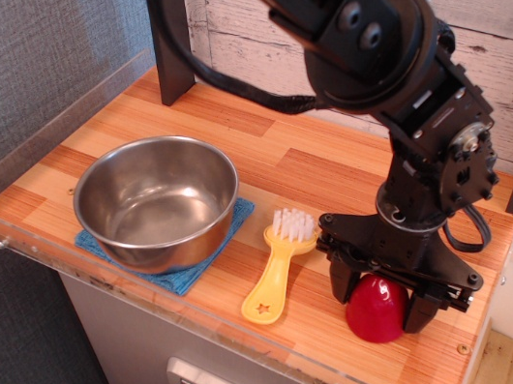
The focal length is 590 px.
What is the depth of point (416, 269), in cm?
34.5
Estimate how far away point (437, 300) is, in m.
0.349
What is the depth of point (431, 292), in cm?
35.2
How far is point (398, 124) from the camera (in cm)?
24.0
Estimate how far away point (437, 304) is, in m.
0.349
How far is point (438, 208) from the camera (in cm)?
30.0
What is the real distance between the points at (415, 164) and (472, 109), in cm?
5.3
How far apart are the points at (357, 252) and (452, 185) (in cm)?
10.9
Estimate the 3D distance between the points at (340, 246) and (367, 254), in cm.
1.8
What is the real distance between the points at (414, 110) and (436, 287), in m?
0.153
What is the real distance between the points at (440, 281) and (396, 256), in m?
0.030
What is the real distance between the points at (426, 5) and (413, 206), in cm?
12.5
